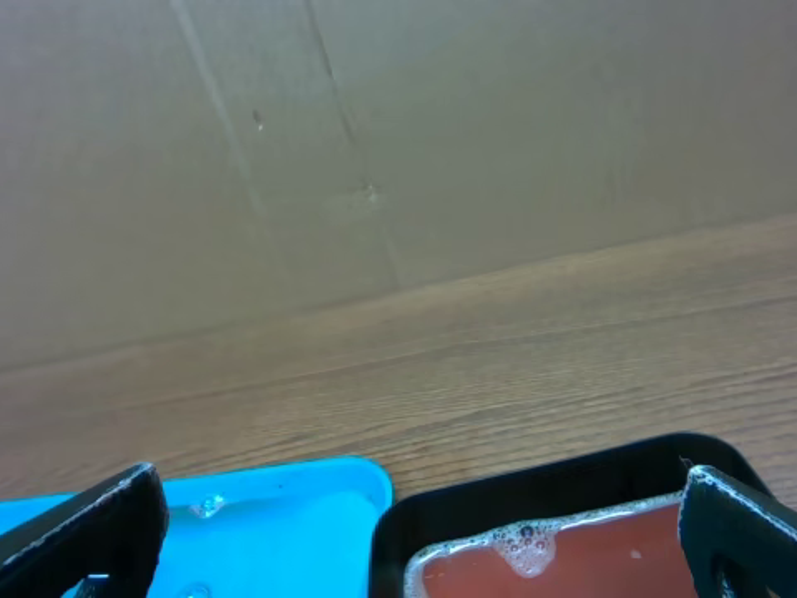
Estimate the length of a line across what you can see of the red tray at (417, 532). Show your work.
Actual size ≈ 18.9 cm
Opposite edges: (370, 555), (740, 455)
Apparent size = √((740 − 370)² + (555 − 455)²) = 383 px
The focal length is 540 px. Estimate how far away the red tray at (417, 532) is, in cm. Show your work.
Distance = focal length × actual size ÷ apparent size = 540 × 18.9 ÷ 383 = 26.6 cm
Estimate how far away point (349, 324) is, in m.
0.616
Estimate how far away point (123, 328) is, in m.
0.765
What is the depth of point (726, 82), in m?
0.516
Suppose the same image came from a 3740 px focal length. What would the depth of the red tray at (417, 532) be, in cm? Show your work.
Distance = focal length × actual size ÷ apparent size = 3740 × 18.9 ÷ 383 = 184.6 cm
